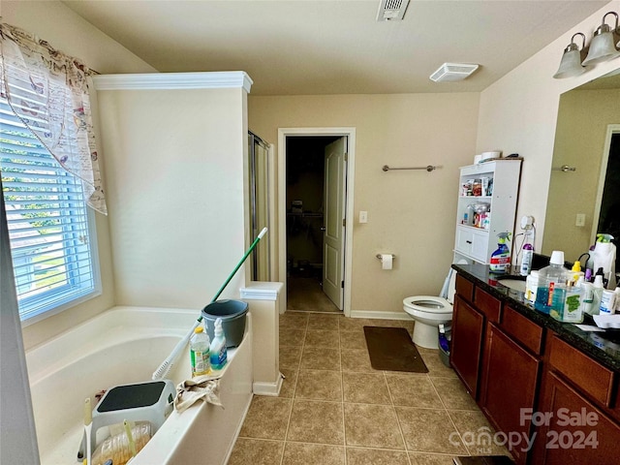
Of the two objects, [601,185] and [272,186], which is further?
[272,186]

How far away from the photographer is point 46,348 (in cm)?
149

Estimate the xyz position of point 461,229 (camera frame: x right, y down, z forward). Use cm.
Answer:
(145, -3, 267)

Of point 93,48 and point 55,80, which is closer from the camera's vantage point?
point 55,80

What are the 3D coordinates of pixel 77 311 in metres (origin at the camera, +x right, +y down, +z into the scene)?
(-1.42, 0.48, 1.71)

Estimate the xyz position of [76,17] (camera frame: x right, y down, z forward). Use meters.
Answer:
(-1.37, -1.26, 1.64)

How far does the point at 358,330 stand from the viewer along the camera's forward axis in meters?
2.86

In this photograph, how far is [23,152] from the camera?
1377 millimetres

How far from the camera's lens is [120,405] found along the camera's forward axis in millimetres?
1368

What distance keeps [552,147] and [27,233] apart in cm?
311

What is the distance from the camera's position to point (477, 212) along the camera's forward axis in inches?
97.3

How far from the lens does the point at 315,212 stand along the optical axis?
4.94 meters

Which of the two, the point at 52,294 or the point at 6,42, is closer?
the point at 6,42

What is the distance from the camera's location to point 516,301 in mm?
1393

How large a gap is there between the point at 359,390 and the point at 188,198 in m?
1.80

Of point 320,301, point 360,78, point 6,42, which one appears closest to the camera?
point 6,42

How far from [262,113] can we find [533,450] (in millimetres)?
3218

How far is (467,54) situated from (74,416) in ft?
11.2

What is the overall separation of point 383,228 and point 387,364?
4.43 ft

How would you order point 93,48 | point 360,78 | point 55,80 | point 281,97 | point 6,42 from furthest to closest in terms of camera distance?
point 281,97
point 360,78
point 93,48
point 55,80
point 6,42

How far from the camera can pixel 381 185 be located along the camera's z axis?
2957 mm

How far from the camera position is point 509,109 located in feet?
7.64

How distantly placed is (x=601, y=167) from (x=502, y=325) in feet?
3.43
